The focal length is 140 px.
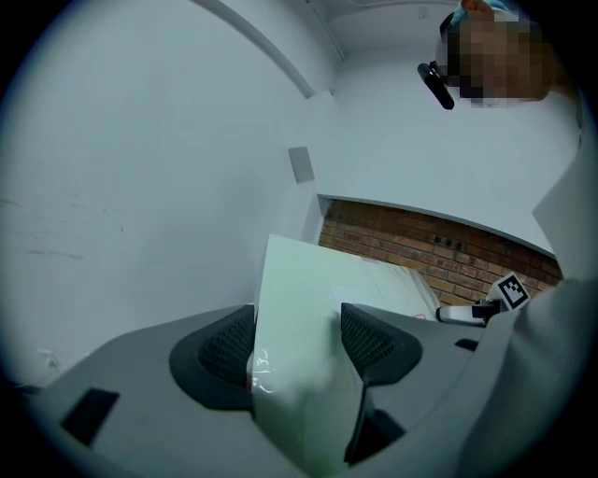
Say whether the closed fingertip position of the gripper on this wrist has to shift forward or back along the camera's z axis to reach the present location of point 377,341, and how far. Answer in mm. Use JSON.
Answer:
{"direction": "back", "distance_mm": 56}

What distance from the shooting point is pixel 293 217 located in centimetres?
96.2

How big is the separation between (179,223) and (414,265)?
1.21m

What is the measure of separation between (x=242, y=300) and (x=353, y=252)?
0.81 metres

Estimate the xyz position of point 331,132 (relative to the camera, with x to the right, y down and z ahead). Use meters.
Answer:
(0.232, -0.785, 0.893)

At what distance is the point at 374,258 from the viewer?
83.2cm

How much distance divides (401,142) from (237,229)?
1.07 metres

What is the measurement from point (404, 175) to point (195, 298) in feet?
4.19

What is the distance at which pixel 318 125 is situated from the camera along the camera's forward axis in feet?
2.64

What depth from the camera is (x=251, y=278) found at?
869 millimetres

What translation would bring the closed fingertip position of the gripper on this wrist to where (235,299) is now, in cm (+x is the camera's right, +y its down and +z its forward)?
(-41.3, 33.8, 69.6)

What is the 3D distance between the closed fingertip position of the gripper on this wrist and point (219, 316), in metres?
0.07

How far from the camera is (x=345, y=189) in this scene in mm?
823

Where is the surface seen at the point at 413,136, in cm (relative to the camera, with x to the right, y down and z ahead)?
(66.6, -59.4, 58.7)

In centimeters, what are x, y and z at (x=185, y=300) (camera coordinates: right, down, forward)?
(-56.8, 31.2, 55.2)

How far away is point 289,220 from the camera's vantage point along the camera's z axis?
0.98 metres

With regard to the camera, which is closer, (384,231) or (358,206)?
(384,231)

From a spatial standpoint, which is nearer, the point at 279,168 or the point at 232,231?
the point at 232,231

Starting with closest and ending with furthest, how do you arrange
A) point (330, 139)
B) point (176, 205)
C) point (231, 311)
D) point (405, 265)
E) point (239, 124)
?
point (231, 311)
point (176, 205)
point (239, 124)
point (405, 265)
point (330, 139)

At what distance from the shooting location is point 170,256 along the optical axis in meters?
0.47

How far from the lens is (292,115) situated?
774 millimetres

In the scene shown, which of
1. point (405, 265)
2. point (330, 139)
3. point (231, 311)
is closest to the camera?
point (231, 311)

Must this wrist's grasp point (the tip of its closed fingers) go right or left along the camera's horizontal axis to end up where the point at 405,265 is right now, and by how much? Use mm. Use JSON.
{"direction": "right", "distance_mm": 621}

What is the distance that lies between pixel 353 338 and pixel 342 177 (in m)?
0.92

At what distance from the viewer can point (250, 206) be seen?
74.7 cm

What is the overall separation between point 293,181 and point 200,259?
29.46 inches

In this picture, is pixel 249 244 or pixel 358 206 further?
pixel 358 206
